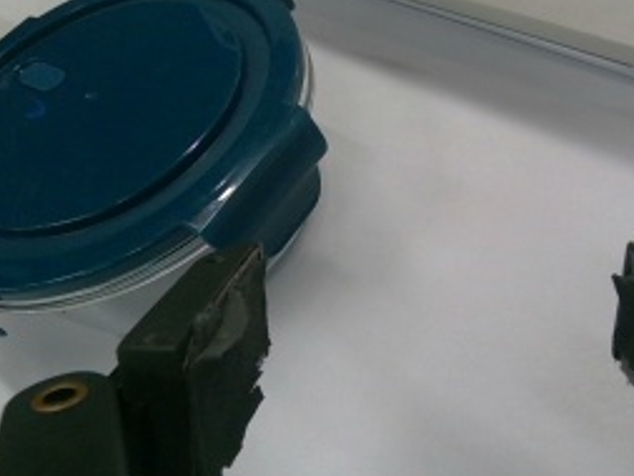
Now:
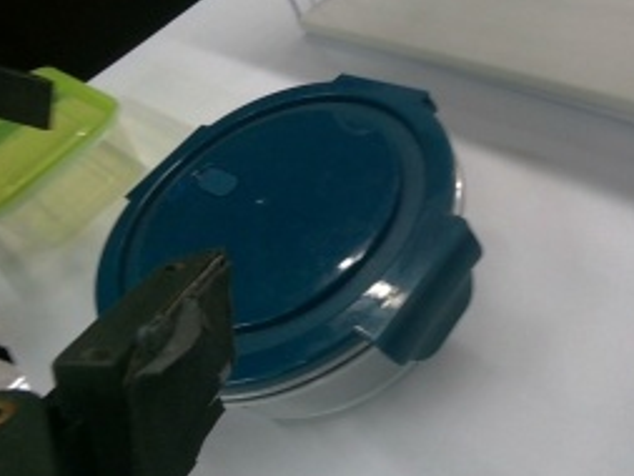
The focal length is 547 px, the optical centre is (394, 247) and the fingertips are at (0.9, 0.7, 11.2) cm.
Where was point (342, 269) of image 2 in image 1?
[174, 163]
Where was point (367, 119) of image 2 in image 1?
[213, 10]
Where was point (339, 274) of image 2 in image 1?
[170, 168]
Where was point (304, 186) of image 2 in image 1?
[139, 79]
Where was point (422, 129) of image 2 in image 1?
[271, 20]
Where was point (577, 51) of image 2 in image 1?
out of view
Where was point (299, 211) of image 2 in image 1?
[131, 105]
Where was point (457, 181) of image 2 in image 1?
[303, 72]
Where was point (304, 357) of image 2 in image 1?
[126, 253]
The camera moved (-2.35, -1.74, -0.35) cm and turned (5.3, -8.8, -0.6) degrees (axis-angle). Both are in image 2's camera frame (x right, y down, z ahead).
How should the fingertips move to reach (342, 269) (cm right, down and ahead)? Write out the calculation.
In image 1: (174, 163)
Lens distortion: small
Corrected for the turn = (174, 163) rotated by (-5.3, 8.8, 0.6) degrees = (269, 215)
Shift in x = 269 - 342 = -73 px
Pixels from centre = 269 - 394 = -125 px
Depth = (focal length · move right - pixels from centre · move ahead) / shift = (547 · (-2.35) - (-125) · (-0.35)) / (-73) = (-1285.45 - 43.75) / (-73) = -1329.2 / (-73) = 18.2 cm
Right of the camera = (x - centre x) · depth / focal length = (342 - 394) · 18.2 / 547 = -1.7 cm
Down from the camera = (y - centre y) · depth / focal length = (269 - 247) · 18.2 / 547 = 0.7 cm
Offset = (right, down, depth) - fingertips = (-1.7, 0.7, 18.2) - (0.9, 0.7, 11.2) = (-2.6, 0.0, 7.0) cm
Between the fingers? no
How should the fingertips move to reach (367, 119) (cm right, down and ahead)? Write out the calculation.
In image 1: (213, 10)
Lens distortion: small
Corrected for the turn = (213, 10) rotated by (-5.3, 8.8, 0.6) degrees = (309, 74)
Shift in x = 309 - 367 = -58 px
Pixels from centre = 309 - 394 = -85 px
Depth = (focal length · move right - pixels from centre · move ahead) / shift = (547 · (-2.35) - (-85) · (-0.35)) / (-58) = (-1285.45 - 29.75) / (-58) = -1315.2 / (-58) = 22.7 cm
Right of the camera = (x - centre x) · depth / focal length = (367 - 394) · 22.7 / 547 = -1.1 cm
Down from the camera = (y - centre y) · depth / focal length = (119 - 247) · 22.7 / 547 = -5.3 cm
Offset = (right, down, depth) - fingertips = (-1.1, -5.3, 22.7) - (0.9, 0.7, 11.2) = (-2.0, -6.0, 11.5) cm
Between the fingers? no
